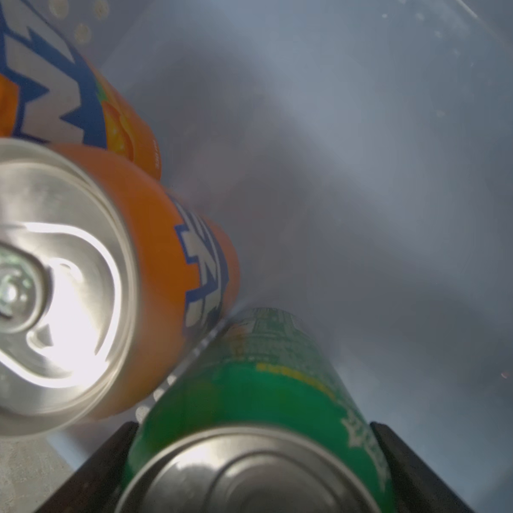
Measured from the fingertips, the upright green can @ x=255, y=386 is 4.3 cm away.
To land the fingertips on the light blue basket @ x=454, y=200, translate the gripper 10.6 cm to the right, 5.1 cm up and 9.1 cm forward.
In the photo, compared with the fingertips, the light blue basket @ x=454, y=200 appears higher.
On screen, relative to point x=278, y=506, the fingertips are higher.
